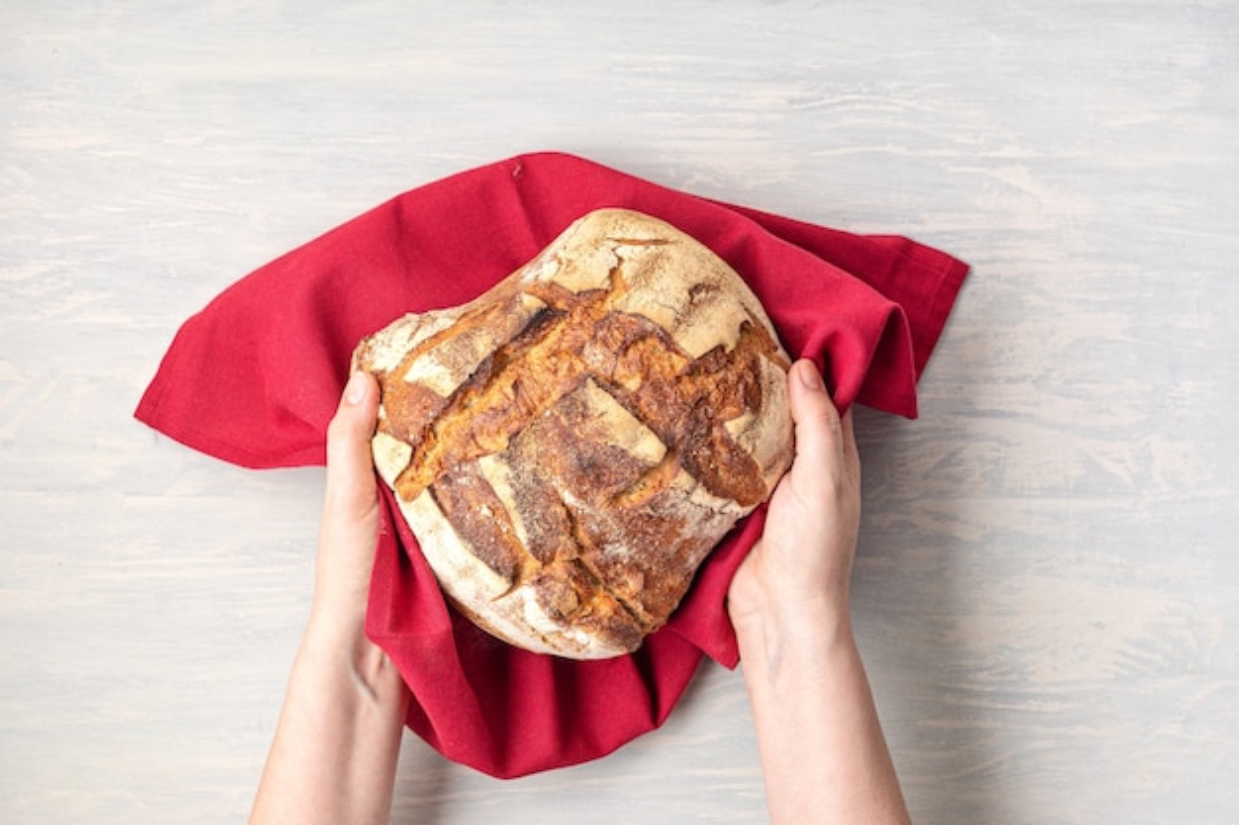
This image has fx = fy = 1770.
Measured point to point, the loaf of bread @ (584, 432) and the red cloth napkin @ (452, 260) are 16.1 centimeters apart.
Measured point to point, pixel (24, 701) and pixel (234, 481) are 16.6 centimeters apart.
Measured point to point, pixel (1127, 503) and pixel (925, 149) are 23.0 centimeters apart.
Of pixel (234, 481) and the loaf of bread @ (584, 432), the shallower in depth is the loaf of bread @ (584, 432).
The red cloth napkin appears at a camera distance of 93.9 centimeters.
